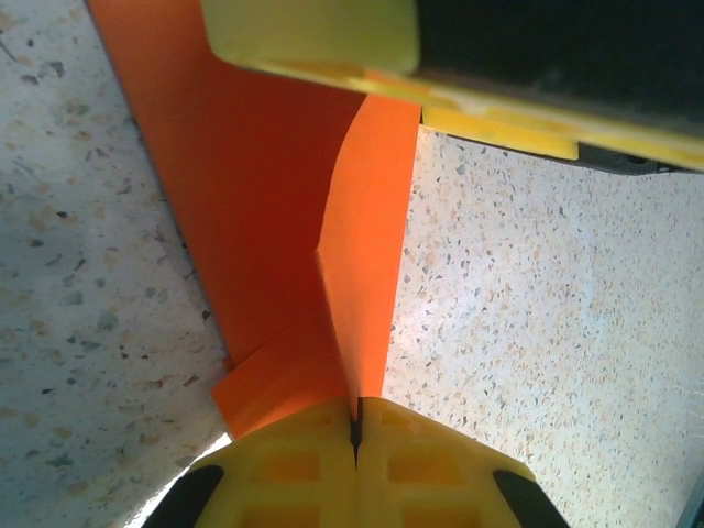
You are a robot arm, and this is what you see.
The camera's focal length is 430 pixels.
The forward offset of the orange sheet @ (245,143) from the gripper's fingertips along the tool axis is 2.5 cm.
Centering the claw on the orange sheet @ (245,143) means moving it 2.4 cm to the left and 5.4 cm up.
